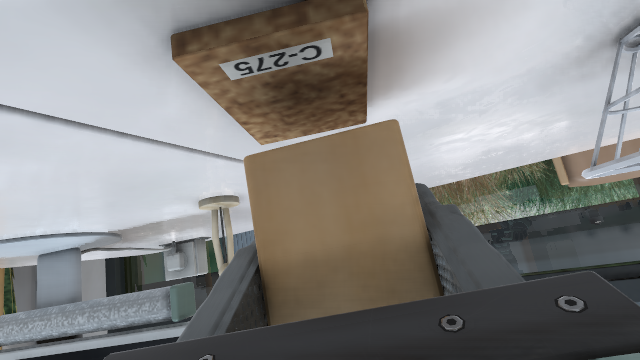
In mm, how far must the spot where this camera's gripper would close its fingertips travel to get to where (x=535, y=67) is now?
157

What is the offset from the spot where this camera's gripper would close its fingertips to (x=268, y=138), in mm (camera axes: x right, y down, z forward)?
(-49, -49, 36)

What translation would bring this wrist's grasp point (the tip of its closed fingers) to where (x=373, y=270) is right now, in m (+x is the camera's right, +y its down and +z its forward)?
(0.004, 0.011, -0.063)

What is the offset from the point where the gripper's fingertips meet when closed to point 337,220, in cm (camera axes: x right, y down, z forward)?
(-0.8, -0.7, -5.8)

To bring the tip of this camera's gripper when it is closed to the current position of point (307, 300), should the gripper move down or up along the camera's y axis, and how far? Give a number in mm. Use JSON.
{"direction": "down", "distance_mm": 23}

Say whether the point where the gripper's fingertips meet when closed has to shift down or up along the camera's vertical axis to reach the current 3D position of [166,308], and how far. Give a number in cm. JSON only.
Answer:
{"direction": "down", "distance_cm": 15.3}

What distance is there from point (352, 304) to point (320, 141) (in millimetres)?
63

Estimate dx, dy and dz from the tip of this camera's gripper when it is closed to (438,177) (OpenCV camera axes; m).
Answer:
(0.190, -0.026, 0.389)

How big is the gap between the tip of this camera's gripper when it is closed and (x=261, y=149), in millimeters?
121

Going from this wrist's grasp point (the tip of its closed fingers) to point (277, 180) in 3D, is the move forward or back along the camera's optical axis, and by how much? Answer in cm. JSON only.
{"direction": "back", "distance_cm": 5.0}

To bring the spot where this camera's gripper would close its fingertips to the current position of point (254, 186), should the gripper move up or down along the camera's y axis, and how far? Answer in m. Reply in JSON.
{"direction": "up", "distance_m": 0.019}

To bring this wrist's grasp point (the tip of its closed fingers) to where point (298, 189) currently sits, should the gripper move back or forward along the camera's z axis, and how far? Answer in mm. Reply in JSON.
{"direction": "back", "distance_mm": 53}

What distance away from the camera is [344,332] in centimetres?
6.7

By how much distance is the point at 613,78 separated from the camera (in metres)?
0.19

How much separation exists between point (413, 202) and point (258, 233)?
0.199 ft

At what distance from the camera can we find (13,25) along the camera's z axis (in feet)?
0.36

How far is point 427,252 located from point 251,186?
2.84 inches

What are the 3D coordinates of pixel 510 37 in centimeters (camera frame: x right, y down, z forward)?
(9.9, -7.4, 17.2)

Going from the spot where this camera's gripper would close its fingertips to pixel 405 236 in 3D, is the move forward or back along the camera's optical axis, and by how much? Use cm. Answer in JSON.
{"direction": "back", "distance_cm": 6.3}

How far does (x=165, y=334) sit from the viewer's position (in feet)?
1.45
